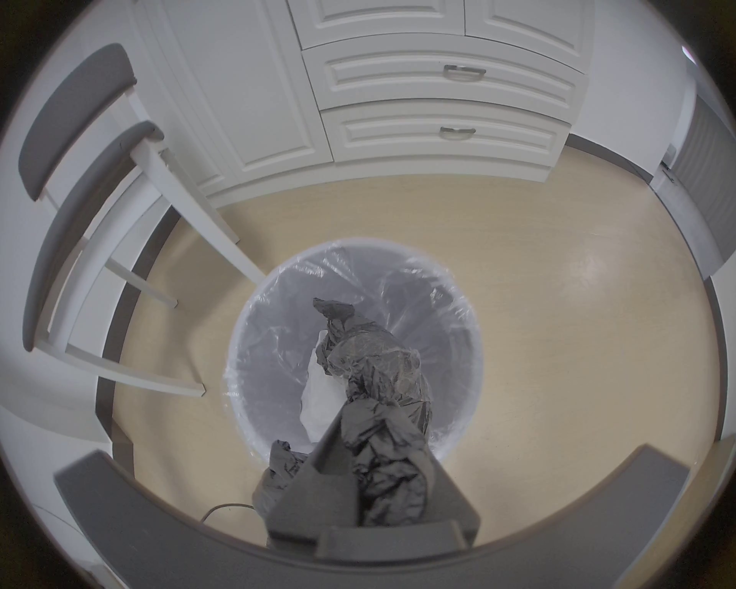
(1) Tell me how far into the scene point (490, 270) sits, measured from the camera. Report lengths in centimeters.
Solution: 43.0 centimeters
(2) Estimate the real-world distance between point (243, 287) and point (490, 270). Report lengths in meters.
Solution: 0.657 meters
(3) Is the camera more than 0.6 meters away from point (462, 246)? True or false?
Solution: false
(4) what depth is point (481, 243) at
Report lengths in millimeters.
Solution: 467 millimeters
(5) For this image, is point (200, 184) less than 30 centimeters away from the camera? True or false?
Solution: false
